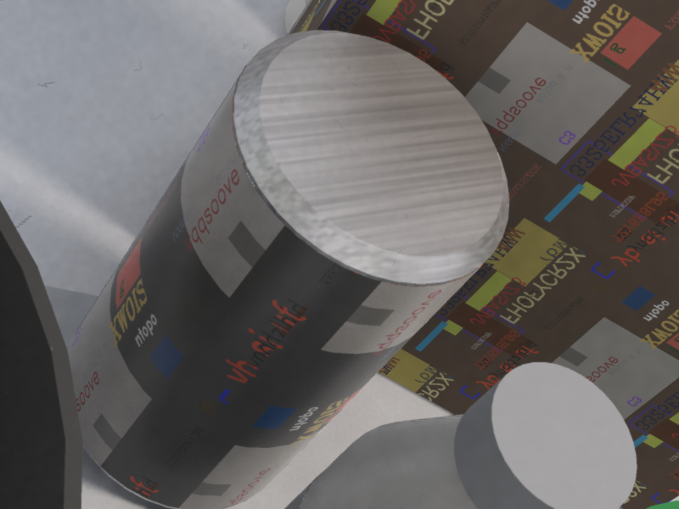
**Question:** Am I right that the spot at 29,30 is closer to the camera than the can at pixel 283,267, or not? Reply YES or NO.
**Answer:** NO

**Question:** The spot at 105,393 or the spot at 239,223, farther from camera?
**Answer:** the spot at 105,393

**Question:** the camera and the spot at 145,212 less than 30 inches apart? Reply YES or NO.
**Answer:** YES

